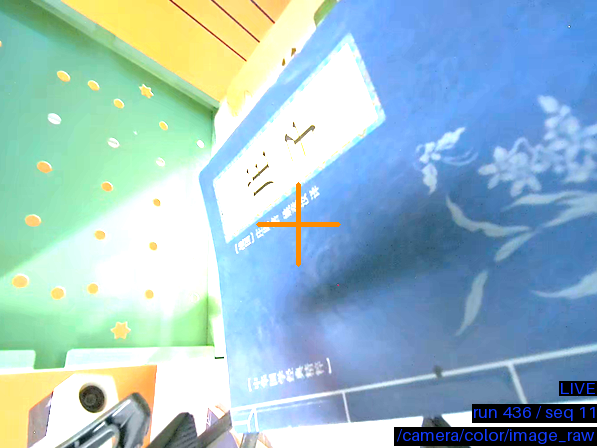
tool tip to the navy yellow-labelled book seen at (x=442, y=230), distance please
7.1 centimeters from the fingertips.
